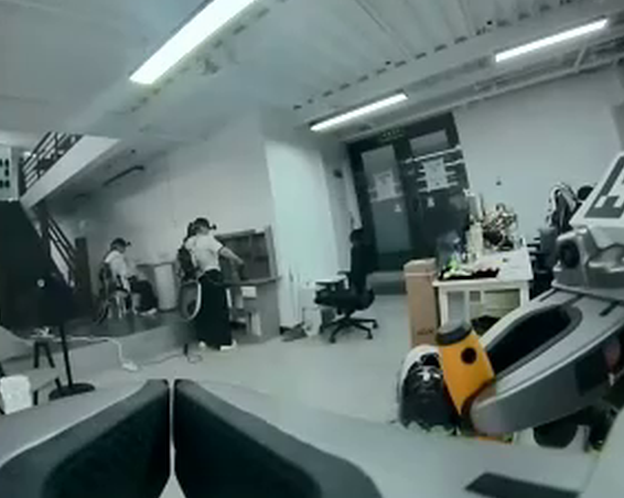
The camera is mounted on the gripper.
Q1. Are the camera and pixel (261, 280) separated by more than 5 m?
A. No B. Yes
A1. A.

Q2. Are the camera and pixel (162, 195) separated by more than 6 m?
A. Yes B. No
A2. B.

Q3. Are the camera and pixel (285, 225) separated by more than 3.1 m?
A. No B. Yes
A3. B.

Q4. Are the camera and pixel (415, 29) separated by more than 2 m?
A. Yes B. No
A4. A.

